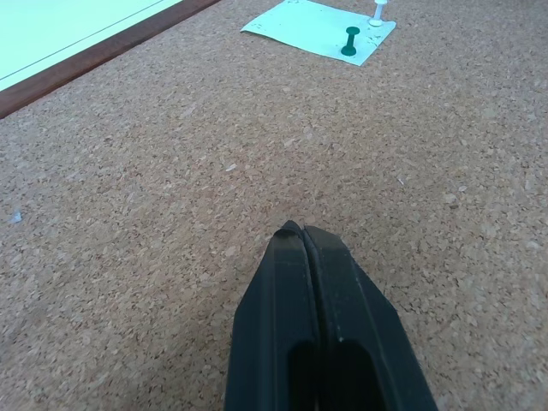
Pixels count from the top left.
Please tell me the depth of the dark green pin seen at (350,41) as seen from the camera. 170mm
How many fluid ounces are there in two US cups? 16 US fluid ounces.
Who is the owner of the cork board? The photograph does not show who owns the cork board, so I cannot tell.
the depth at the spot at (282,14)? 203mm
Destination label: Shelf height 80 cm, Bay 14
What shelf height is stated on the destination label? The stated shelf height is 80 cm.
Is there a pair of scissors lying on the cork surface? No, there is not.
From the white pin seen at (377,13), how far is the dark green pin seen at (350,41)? 35mm
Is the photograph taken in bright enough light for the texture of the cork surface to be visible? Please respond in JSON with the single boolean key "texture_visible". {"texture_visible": true}
